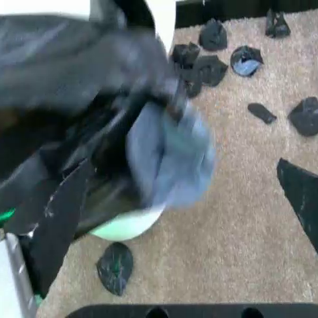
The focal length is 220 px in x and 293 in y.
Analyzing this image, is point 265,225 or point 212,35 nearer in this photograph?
point 265,225

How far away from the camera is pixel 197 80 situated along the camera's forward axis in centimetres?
48.9

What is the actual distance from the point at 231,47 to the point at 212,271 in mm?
379

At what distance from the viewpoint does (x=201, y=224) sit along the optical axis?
372mm

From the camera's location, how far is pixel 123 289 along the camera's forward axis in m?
0.348

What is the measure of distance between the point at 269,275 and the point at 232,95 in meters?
0.275

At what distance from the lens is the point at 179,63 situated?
0.512 metres

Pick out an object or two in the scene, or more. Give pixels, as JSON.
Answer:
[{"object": "bag", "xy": [82, 133]}]

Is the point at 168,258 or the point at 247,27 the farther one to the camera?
the point at 247,27

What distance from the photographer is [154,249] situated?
1.213ft

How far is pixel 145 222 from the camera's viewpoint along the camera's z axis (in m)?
0.365

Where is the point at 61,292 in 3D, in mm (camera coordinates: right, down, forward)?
(-168, 171, 369)

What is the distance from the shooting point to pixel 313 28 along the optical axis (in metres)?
0.477

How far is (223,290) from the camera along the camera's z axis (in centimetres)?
32.5

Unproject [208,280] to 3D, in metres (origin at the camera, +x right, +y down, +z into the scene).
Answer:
(0.077, 0.142, 0.335)

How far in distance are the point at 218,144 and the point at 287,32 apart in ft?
0.850

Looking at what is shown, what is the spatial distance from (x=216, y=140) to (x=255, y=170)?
0.085m

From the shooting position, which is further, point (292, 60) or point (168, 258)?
point (292, 60)
